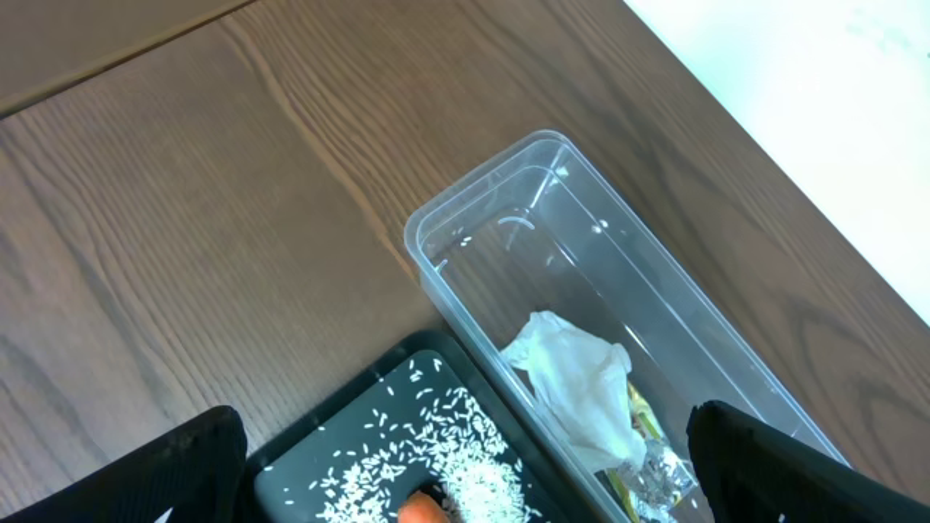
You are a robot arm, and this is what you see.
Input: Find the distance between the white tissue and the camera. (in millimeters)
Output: 358 millimetres
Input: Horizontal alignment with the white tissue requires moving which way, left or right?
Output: right
